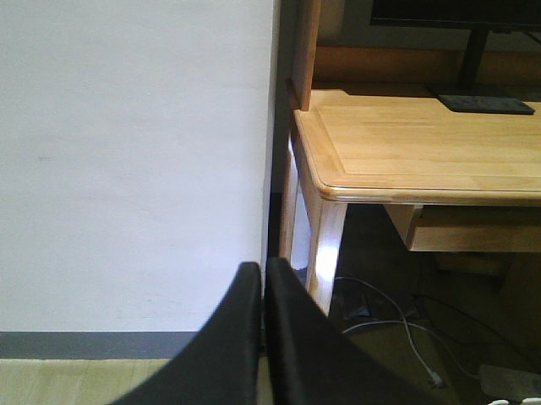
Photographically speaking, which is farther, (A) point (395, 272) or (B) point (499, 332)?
(A) point (395, 272)

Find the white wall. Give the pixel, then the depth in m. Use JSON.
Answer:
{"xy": [128, 169], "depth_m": 0.865}

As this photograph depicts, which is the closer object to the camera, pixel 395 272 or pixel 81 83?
pixel 81 83

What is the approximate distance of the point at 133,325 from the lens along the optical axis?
108.5 cm

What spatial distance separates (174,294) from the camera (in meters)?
1.042

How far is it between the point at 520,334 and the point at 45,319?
131.3cm

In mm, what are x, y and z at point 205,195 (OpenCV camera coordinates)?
(-120, 21, 905)

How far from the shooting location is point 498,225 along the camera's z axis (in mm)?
581

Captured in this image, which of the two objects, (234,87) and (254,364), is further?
(234,87)

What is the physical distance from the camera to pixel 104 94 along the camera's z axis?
78.5 centimetres

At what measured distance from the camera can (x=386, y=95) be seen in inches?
36.13

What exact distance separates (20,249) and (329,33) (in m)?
0.865

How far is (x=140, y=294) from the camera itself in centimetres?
103.7

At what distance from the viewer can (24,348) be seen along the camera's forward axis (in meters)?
1.097

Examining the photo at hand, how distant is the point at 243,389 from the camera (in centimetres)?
6.1

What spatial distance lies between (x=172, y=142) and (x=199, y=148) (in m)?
0.055

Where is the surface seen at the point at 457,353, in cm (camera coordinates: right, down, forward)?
(54.5, 46.8, 117.7)

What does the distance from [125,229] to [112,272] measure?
0.436ft
